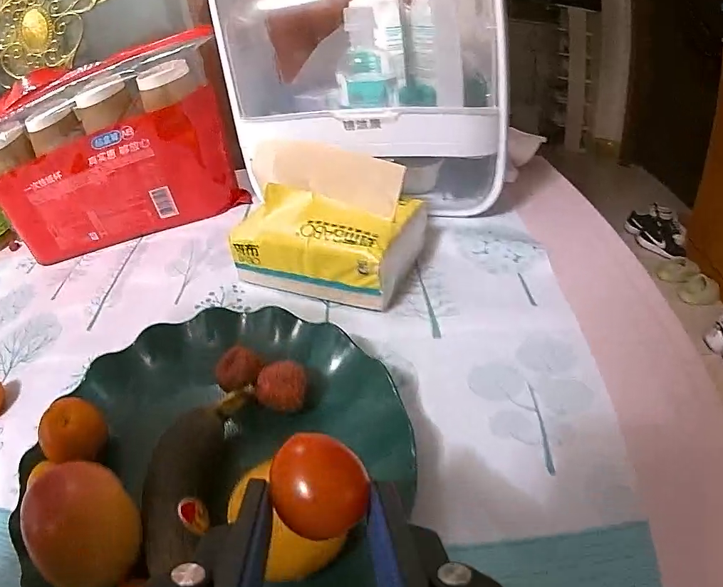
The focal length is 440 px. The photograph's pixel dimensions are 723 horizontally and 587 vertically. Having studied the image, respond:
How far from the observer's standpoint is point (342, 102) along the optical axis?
36.7cm

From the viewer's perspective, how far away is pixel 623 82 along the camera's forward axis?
7.212 ft

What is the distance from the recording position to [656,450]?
0.685 ft

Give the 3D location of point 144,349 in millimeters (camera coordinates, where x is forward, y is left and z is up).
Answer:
(277, 151, -35)

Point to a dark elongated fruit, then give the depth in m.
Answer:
(182, 457), 0.191 m

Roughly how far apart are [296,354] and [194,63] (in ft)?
1.06

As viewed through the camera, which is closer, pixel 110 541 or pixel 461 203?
pixel 110 541

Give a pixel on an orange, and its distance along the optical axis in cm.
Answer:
(74,427), 20.4 cm

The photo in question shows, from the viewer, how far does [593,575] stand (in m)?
0.16

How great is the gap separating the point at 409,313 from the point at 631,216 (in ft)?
6.45

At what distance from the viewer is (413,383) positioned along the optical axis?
0.26 m

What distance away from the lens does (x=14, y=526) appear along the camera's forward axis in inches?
6.32

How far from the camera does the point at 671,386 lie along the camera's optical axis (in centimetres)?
24.5

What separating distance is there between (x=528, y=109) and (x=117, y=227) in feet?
9.41

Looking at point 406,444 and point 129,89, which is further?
point 129,89

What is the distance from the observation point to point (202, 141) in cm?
42.0

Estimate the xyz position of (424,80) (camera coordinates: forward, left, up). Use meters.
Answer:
(0.347, -0.057, 0.189)

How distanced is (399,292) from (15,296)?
45.5cm

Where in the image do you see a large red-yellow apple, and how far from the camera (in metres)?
(81, 524), 0.138 metres

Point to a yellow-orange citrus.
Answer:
[295,546]

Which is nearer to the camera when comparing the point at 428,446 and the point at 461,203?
the point at 428,446
